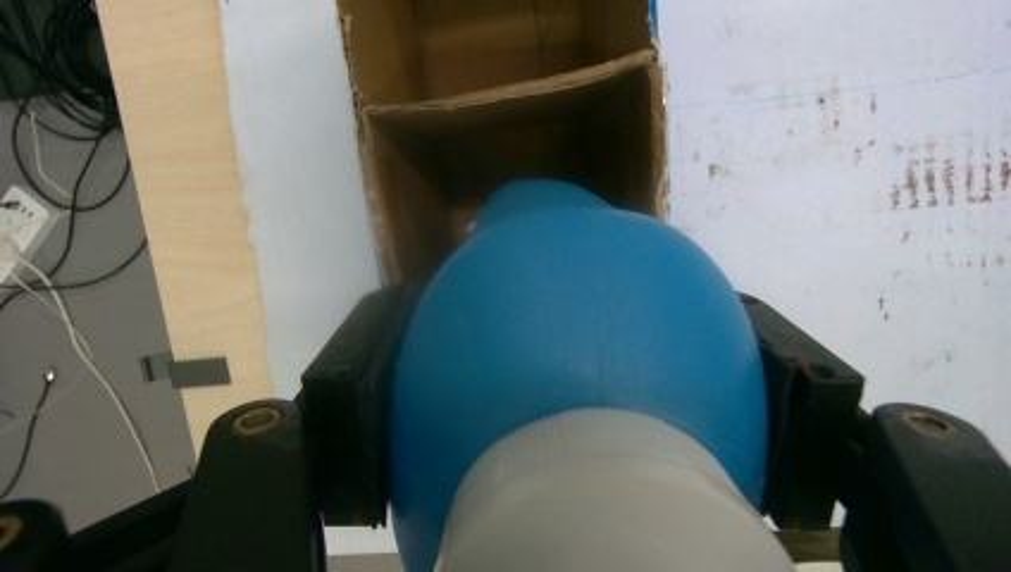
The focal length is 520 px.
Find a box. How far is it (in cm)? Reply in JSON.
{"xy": [506, 89], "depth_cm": 16.8}
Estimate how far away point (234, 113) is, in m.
0.340
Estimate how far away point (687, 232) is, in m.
0.337
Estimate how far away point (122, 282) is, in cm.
106.6
